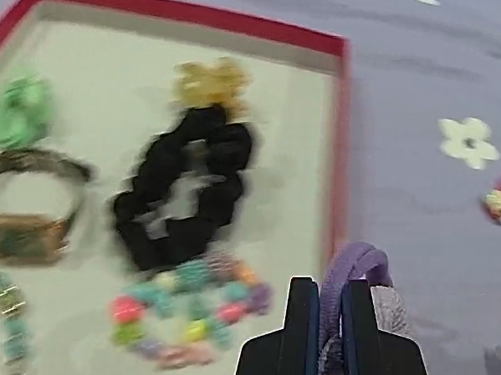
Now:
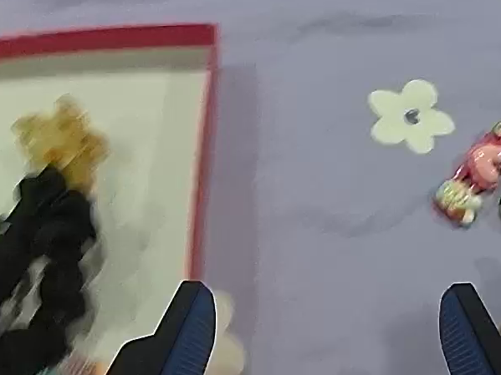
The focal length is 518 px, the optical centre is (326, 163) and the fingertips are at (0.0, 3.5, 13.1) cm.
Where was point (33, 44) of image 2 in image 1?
[184, 11]
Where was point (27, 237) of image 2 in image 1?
[183, 154]
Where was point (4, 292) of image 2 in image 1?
[157, 193]
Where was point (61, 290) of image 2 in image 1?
[226, 195]
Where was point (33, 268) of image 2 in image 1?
[183, 180]
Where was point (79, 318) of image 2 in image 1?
[225, 226]
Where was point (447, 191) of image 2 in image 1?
[493, 196]
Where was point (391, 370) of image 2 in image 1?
[456, 312]
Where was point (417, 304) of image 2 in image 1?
[471, 269]
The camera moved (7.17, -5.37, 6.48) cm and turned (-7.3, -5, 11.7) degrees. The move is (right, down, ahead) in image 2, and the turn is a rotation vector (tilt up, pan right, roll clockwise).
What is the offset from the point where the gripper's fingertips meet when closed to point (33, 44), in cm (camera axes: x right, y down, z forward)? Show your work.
In image 1: (184, 11)
Lens distortion: too large to triangulate
Estimated depth: about 23.8 cm
Right of the camera: about -15.6 cm
Down from the camera: about -6.3 cm
Offset = (right, down, depth) - fingertips = (-15.6, -6.3, 23.8) - (0.0, 3.5, 13.1) = (-15.6, -9.8, 10.7) cm
Between the fingers? no
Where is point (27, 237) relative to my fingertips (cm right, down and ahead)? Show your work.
In image 1: (183, 154)
Lens distortion: too large to triangulate
Estimated depth: about 18.1 cm
Right of the camera: about -12.0 cm
Down from the camera: about 3.0 cm
Offset = (right, down, depth) - fingertips = (-12.0, 3.0, 18.1) - (0.0, 3.5, 13.1) = (-12.0, -0.5, 5.0) cm
Between the fingers? no
